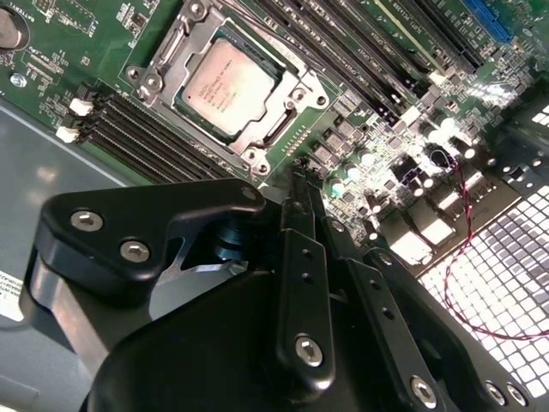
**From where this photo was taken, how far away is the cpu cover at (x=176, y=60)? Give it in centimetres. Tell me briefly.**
Measured from the camera, the cpu cover at (x=176, y=60) is 18.4cm away.

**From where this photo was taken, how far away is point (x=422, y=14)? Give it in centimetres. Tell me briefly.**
Measured from the camera, point (x=422, y=14) is 17.4cm away.

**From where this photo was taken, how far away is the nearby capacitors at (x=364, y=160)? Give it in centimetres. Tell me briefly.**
Measured from the camera, the nearby capacitors at (x=364, y=160) is 20.9cm away.

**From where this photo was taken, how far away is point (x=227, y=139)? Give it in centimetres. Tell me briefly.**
Measured from the camera, point (x=227, y=139) is 20.8cm away.

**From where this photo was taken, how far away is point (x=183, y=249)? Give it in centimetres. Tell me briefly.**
Measured from the camera, point (x=183, y=249) is 9.6cm away.

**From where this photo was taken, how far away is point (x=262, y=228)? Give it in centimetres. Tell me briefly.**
Measured from the camera, point (x=262, y=228) is 11.5cm away.

